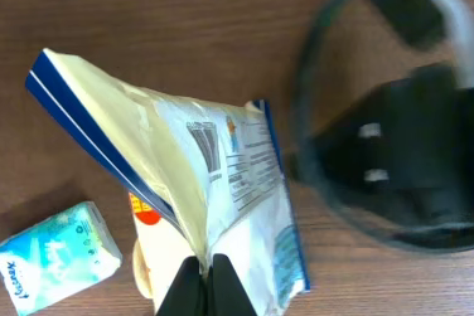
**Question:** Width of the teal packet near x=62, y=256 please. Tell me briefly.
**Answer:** The real-world width of the teal packet near x=62, y=256 is close to 5.3 cm.

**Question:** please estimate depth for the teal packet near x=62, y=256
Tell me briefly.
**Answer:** The depth of the teal packet near x=62, y=256 is 27.2 cm.

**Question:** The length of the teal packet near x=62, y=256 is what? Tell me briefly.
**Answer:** The length of the teal packet near x=62, y=256 is about 7.4 cm.

